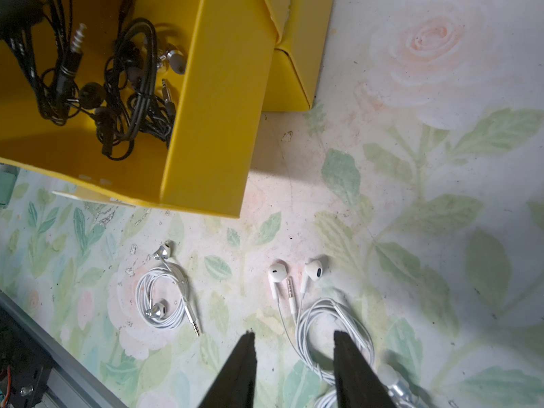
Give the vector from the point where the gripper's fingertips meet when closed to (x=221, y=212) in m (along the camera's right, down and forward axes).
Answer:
(-0.034, -0.049, 0.033)

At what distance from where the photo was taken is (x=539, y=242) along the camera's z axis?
0.452 feet

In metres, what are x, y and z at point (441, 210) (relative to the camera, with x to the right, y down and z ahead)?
(0.128, 0.004, 0.164)

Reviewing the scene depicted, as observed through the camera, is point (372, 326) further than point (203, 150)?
Yes

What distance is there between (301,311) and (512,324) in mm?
144

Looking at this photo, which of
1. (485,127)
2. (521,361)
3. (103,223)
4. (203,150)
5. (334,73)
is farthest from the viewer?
(103,223)

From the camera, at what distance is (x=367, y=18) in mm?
216

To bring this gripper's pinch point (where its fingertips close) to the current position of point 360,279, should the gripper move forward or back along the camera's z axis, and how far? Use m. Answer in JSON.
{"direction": "forward", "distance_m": 0.085}

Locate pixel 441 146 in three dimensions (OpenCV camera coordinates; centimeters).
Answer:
(13.3, -4.2, 17.2)

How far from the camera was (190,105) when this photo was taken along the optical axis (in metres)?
0.10

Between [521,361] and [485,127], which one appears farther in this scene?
[485,127]

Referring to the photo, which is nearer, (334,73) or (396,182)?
(396,182)

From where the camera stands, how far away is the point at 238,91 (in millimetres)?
124

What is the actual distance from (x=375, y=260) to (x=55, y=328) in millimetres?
414

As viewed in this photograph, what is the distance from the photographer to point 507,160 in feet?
0.50

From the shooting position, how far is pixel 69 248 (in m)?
0.34

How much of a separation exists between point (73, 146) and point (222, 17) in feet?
0.63

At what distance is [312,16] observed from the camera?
184 millimetres

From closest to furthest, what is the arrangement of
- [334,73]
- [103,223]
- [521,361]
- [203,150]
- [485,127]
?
1. [203,150]
2. [521,361]
3. [485,127]
4. [334,73]
5. [103,223]

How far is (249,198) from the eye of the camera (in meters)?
0.23

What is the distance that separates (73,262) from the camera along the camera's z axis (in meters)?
0.33

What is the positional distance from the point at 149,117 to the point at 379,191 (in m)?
0.18

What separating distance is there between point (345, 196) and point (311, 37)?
0.12 m

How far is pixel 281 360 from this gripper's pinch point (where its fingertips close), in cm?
12.3

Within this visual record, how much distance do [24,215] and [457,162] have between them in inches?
23.45

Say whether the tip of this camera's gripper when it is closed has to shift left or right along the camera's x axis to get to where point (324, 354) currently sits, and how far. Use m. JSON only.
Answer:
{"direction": "right", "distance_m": 0.035}

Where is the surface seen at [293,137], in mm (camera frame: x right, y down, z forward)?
(23, -60, 225)
